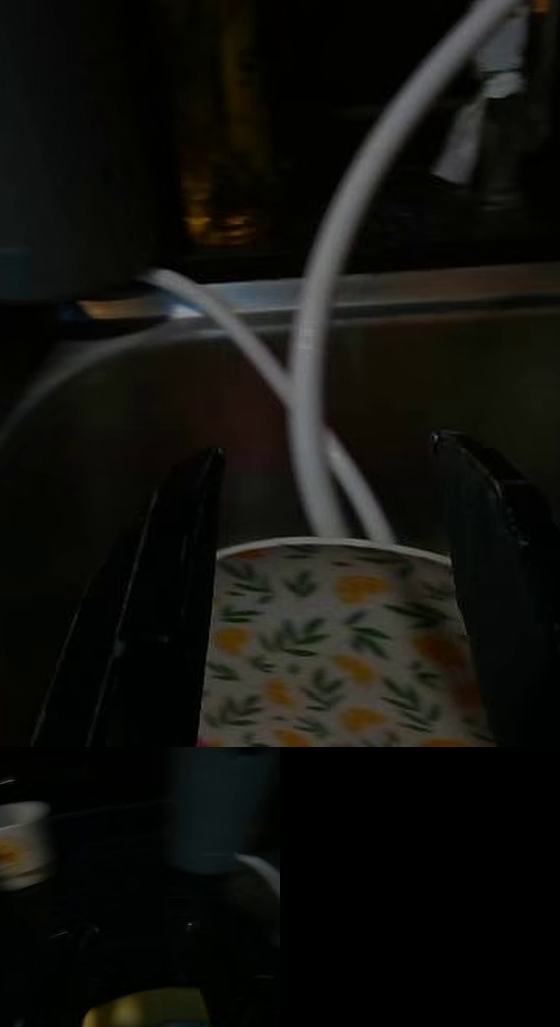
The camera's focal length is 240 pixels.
range pixel (0, 811) to the cup located at (12, 843):
6.5 centimeters.
the cup located at (12, 843) range from camera:
25.5 centimeters.
line length pixel (8, 865) to pixel (15, 883):
2.4 centimeters.
estimated 3D distance, pixel (16, 839) to pixel (42, 855):
3.7 centimeters.
